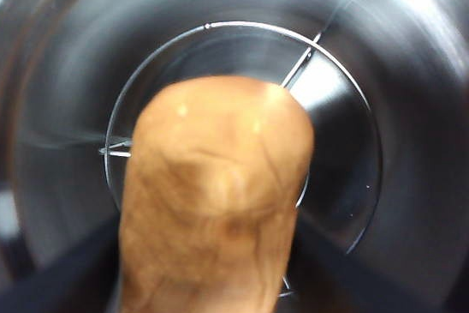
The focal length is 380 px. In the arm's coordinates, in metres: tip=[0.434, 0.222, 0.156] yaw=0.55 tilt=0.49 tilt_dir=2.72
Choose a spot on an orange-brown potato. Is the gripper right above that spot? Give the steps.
Orange-brown potato: at (218, 164)
Where the gripper would land: (205, 221)
Error right in the image ≈ 0.013 m
Error up in the image ≈ 0.021 m
Image right, in the arm's axes = (cos(yaw), sin(yaw)) = (cos(0.55), sin(0.55)) = (0.853, 0.523)
Image up, in the arm's axes = (-sin(yaw), cos(yaw)) = (-0.523, 0.853)
Move = error right · image right + error up · image up = 0.013 · (0.853, 0.523) + 0.021 · (-0.523, 0.853) = (0.000, 0.025) m
Target = tip + move = (0.434, 0.222) + (0.000, 0.025) = (0.434, 0.247) m
Distance to move = √(0.000² + 0.025²) = 0.025 m
Lined up (within 0.02 m)? 0.025 ≥ 0.02, so no
